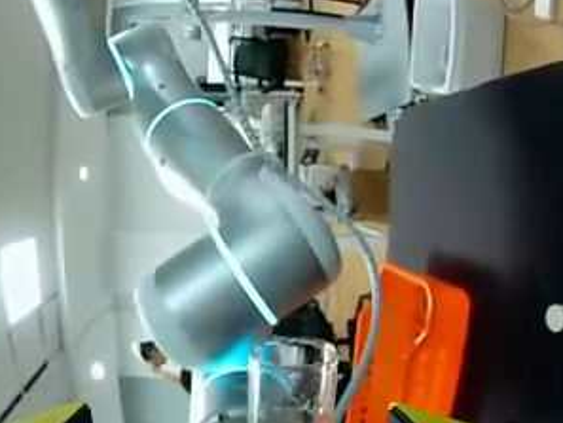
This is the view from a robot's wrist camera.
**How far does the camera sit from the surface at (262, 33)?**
Approximately 4.009 metres.

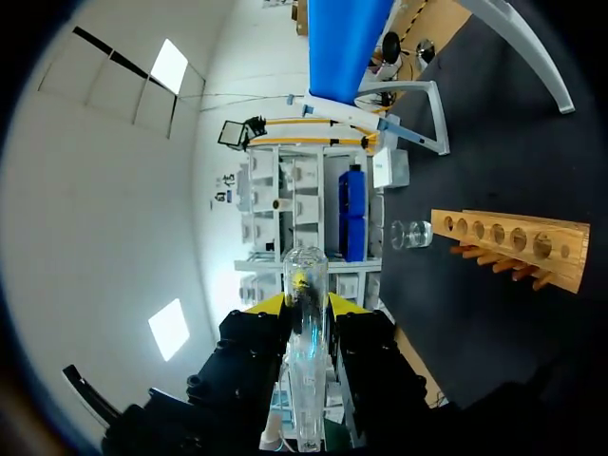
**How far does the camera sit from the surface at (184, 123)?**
Approximately 2.002 metres.

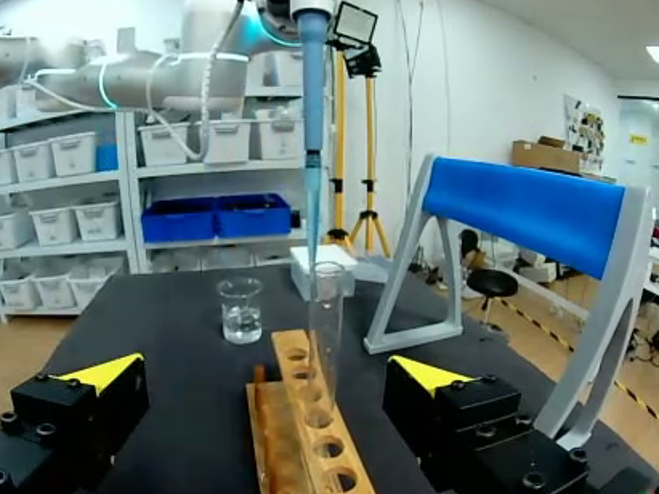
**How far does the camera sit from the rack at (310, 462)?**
Approximately 0.191 metres.

